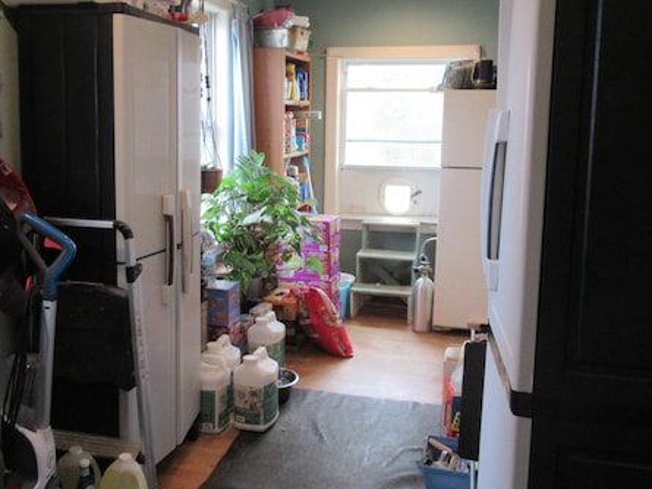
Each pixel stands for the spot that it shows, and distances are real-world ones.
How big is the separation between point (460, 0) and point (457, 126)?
3.86 ft

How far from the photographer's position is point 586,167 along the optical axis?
1131mm

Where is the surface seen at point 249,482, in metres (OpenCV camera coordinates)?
(-0.31, 0.96, 2.63)

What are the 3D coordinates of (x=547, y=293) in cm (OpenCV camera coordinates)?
(39, 9, 117)

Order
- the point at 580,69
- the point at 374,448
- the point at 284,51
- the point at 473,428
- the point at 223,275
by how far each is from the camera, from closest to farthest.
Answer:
the point at 580,69, the point at 473,428, the point at 374,448, the point at 223,275, the point at 284,51

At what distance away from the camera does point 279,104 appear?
455 centimetres

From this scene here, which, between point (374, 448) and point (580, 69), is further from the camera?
point (374, 448)

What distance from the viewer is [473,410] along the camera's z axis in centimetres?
205

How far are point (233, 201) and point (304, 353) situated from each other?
3.72ft

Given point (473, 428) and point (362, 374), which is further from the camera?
point (362, 374)

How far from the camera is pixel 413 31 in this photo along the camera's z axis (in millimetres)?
5065

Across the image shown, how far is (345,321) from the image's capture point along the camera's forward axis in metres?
5.02

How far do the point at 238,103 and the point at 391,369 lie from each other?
1972mm

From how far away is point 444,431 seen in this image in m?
3.13

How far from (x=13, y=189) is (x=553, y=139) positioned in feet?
5.54

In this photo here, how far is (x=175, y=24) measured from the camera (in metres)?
2.47

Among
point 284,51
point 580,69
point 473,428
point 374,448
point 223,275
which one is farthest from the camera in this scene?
point 284,51

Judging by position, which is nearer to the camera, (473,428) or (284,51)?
(473,428)

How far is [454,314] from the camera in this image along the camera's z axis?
4687 millimetres

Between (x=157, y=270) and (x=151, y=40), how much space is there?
87cm

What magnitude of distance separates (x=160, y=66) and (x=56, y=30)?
39 centimetres

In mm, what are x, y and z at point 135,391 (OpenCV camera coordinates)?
(-699, 539, 2351)

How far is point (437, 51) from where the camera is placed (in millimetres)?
5053
